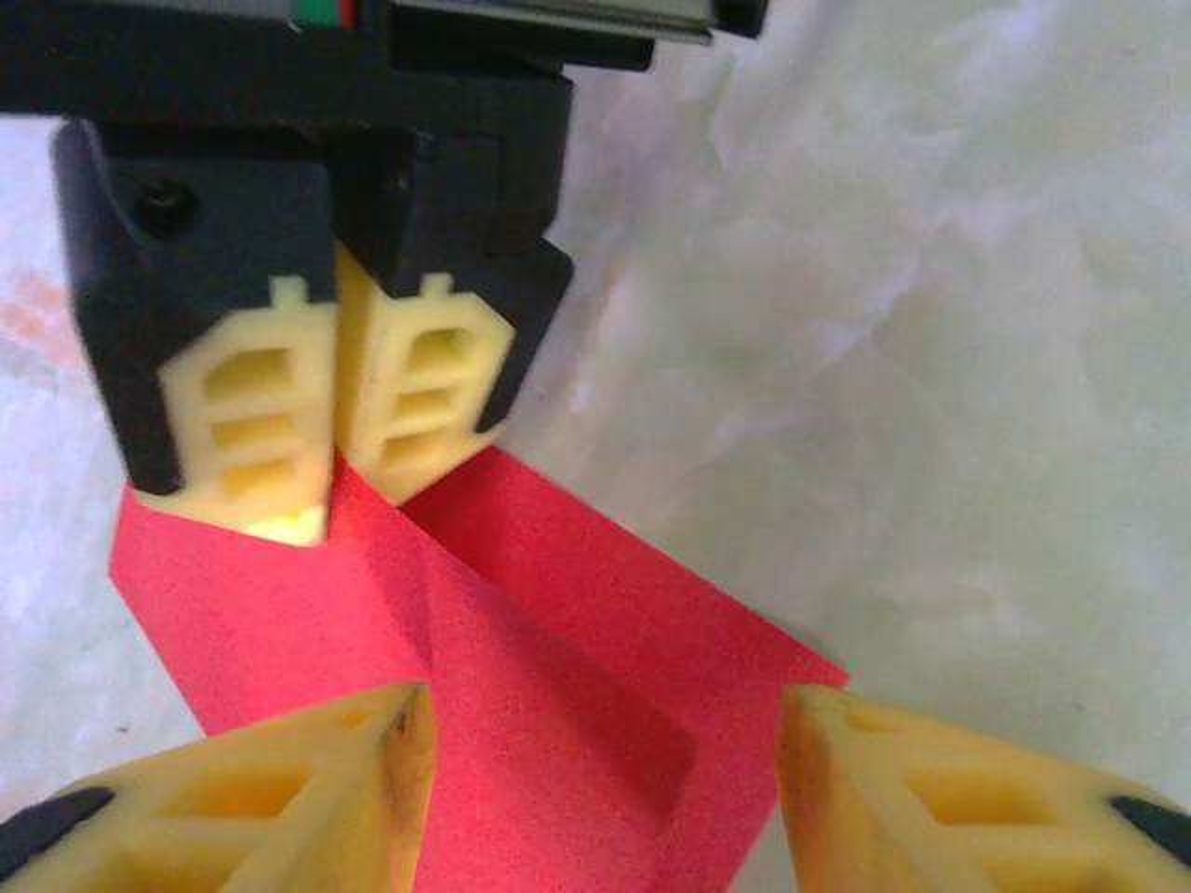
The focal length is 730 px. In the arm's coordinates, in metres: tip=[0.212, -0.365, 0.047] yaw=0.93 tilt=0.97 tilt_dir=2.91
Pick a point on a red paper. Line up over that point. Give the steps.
Red paper: at (585, 624)
Going straight down, the gripper lands at: (700, 683)
Offset right in the image ≈ -0.023 m
Offset up in the image ≈ 0.010 m
Image right, in the arm's axes = (cos(yaw), sin(yaw)) = (cos(0.93), sin(0.93)) = (0.598, 0.802)
Image up, in the arm's axes = (-sin(yaw), cos(yaw)) = (-0.802, 0.598)
Move = offset right * image right + offset up * image up = -0.023 * (0.598, 0.802) + 0.010 * (-0.802, 0.598) = (-0.022, -0.012) m
Target = tip + move = (0.212, -0.365) + (-0.022, -0.012) = (0.190, -0.377) m
Distance to move = sqrt((-0.022)^2 + (-0.012)^2) = 0.025 m
Lined up before the move (within 0.02 m)? 0.025 >= 0.02, so no
